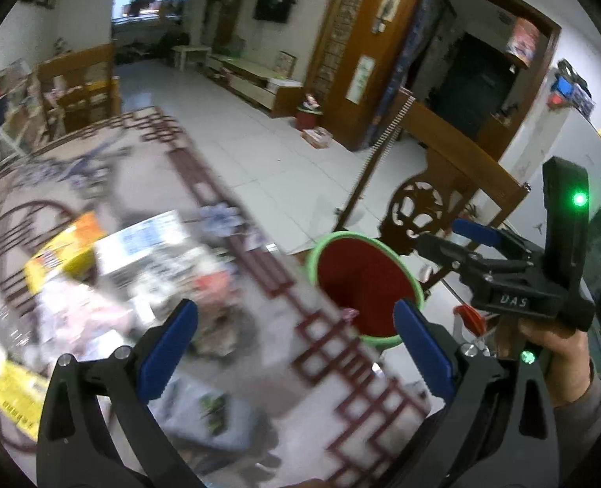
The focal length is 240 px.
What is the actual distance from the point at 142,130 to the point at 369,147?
2474 millimetres

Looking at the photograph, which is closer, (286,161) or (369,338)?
(369,338)

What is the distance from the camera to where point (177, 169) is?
0.380m

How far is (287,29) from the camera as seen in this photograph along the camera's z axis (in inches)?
79.35

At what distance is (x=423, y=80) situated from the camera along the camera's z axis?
222.7cm

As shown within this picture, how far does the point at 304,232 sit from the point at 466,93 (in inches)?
135.84

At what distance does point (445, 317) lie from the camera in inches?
50.15

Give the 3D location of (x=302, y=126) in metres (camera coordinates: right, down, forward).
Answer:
(0.027, -1.183, 2.238)

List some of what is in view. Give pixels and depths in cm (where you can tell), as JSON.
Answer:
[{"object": "glossy table", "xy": [338, 378], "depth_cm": 23.9}, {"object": "yellow box", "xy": [63, 252]}]

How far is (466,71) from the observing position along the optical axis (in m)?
2.259

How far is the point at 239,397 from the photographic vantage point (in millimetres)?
203

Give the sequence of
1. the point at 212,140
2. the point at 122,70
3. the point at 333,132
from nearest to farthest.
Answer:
the point at 212,140, the point at 333,132, the point at 122,70

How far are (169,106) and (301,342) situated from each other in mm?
2802

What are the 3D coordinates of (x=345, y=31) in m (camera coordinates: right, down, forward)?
(0.438, -1.983, 1.587)

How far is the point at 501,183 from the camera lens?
0.422m

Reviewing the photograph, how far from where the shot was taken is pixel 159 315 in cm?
20.8

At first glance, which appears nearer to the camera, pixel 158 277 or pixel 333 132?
pixel 158 277

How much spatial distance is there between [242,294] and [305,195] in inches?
56.06
